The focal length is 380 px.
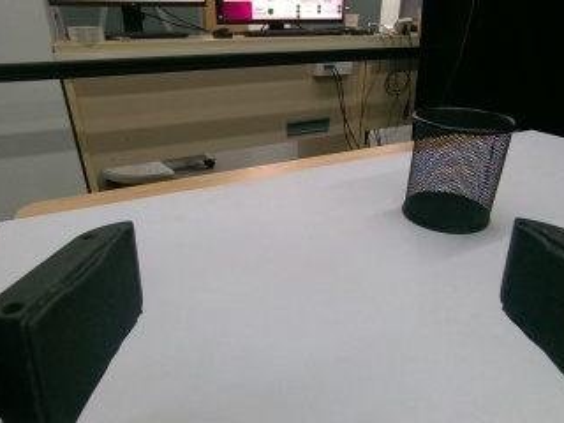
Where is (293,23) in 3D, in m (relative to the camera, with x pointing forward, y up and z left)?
(1.781, 0.878, -0.053)

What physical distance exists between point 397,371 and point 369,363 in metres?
0.02

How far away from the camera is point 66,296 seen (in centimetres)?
6.4

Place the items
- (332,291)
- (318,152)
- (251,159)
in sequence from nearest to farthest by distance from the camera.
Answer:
(332,291) < (318,152) < (251,159)

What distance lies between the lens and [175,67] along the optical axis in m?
1.05

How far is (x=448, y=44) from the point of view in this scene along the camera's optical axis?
1388 mm

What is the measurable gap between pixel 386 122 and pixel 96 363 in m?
1.89

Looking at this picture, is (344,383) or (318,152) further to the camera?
(318,152)

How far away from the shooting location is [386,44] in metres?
1.59

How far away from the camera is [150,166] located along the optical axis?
198.1 cm

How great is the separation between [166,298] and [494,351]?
0.21m

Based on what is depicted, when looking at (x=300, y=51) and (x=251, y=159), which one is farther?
(x=251, y=159)

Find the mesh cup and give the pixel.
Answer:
[459, 166]

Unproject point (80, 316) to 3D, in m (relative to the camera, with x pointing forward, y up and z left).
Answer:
(0.068, -0.019, 0.036)

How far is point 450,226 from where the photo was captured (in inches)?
13.83

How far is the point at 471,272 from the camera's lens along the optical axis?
0.979 feet

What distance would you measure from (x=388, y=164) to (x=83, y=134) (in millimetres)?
1166

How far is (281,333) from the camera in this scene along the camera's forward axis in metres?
0.24
